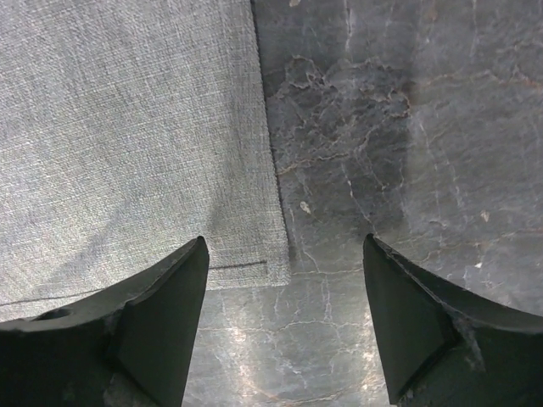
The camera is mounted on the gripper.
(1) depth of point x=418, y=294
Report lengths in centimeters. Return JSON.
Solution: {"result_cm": 8.7}
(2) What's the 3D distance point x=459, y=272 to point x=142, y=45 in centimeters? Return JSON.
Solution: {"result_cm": 15.5}
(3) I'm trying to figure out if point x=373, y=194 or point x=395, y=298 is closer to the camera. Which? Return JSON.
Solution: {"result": "point x=395, y=298"}
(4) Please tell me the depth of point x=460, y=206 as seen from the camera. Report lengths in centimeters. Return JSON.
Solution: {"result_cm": 14.3}
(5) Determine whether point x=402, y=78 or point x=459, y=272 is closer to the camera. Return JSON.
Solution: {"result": "point x=402, y=78"}
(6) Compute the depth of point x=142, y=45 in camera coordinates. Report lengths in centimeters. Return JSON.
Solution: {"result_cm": 12.9}
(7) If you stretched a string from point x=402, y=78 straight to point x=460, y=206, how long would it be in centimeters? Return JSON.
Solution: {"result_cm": 5.7}
